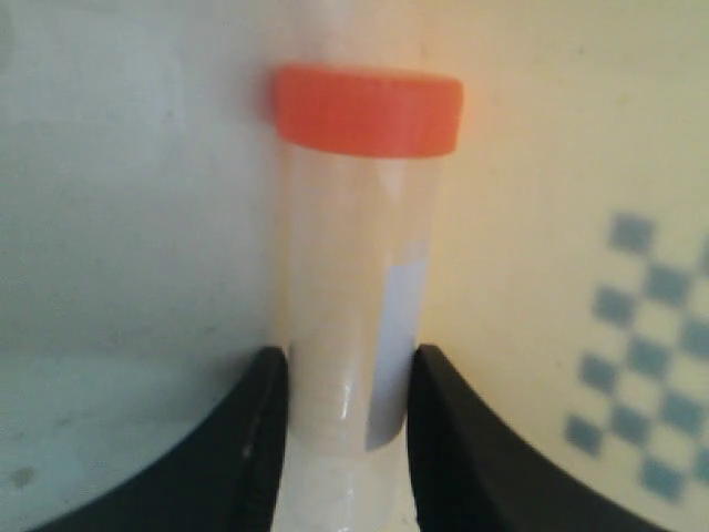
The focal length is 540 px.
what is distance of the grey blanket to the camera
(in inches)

I don't see any grey blanket in this image.

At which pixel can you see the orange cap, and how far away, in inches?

[369, 113], 3.5 inches

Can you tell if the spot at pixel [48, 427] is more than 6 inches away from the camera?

No.

